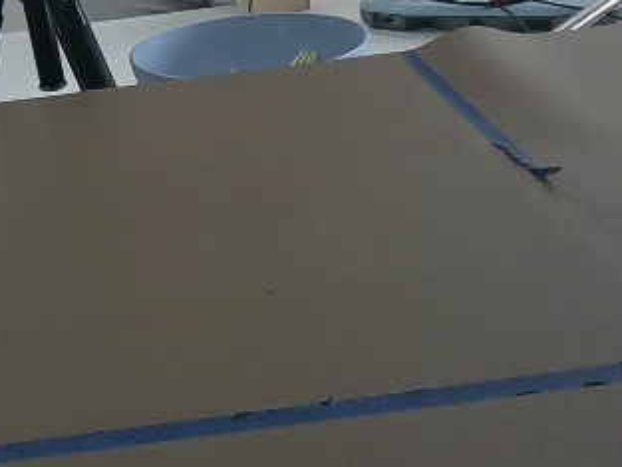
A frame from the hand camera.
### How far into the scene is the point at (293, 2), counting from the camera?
1232 mm

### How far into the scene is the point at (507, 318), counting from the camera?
362 mm

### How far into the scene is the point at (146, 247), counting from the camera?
430 mm

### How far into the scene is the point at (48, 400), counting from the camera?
327 mm

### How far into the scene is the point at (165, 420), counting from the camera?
314 mm

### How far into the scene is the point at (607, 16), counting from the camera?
1016 mm

